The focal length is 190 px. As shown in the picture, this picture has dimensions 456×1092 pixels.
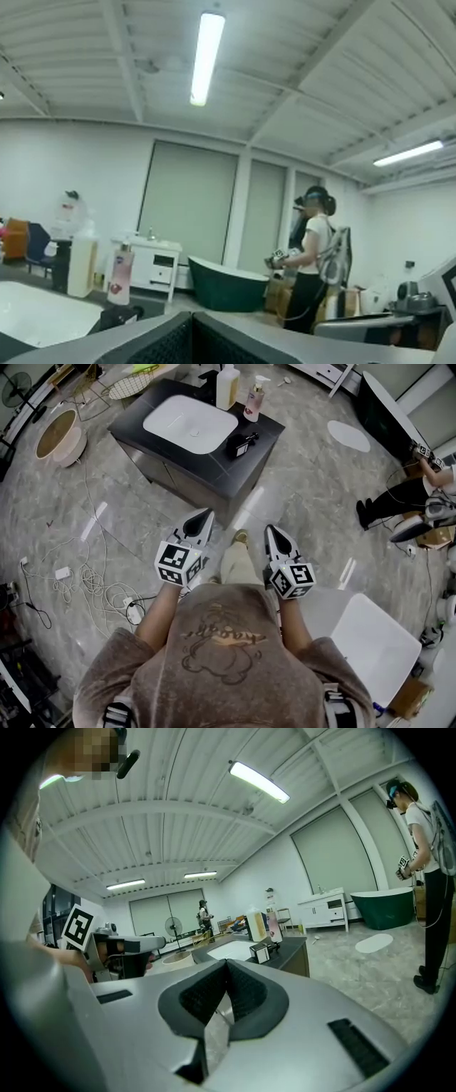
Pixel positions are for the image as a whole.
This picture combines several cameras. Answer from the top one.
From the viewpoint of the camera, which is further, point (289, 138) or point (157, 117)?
point (289, 138)

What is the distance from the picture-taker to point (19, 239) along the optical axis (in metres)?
1.795

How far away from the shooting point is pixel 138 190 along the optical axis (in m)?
2.976

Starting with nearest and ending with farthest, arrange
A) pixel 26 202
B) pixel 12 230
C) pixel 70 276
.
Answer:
pixel 70 276 → pixel 12 230 → pixel 26 202

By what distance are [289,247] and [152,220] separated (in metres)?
2.654

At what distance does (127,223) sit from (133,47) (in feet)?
8.169

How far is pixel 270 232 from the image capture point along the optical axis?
139.67 inches

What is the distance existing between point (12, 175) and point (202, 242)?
3.850 metres

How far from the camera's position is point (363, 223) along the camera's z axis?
405.5 centimetres

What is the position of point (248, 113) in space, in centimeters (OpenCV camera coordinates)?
(32.9, -107.8, 305.3)

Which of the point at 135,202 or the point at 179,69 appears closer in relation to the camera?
the point at 179,69

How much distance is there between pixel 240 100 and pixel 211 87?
0.471m

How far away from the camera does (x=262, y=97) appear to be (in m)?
2.655

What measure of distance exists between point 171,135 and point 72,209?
2180 mm

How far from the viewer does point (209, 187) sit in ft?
11.295

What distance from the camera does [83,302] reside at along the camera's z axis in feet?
1.384

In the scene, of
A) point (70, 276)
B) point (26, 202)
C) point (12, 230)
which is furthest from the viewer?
point (26, 202)

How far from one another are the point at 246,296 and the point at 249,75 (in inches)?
110.01

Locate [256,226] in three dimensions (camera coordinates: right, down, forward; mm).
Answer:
(547, 809, 3490)

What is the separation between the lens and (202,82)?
6.487 ft

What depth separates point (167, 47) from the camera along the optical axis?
6.286 feet

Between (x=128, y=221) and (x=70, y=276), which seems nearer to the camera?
(x=70, y=276)

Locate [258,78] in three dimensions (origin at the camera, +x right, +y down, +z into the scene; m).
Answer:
(0.343, -1.108, 2.016)
